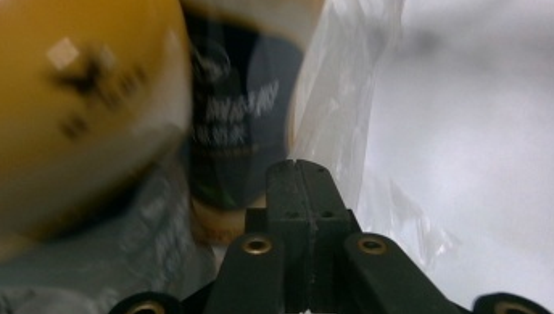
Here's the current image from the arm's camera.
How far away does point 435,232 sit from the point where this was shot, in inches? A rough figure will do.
7
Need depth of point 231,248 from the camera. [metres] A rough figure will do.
0.07
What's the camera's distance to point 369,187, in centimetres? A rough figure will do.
19
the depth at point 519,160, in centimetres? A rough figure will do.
21
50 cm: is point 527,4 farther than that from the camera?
no
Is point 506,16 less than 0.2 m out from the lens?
no
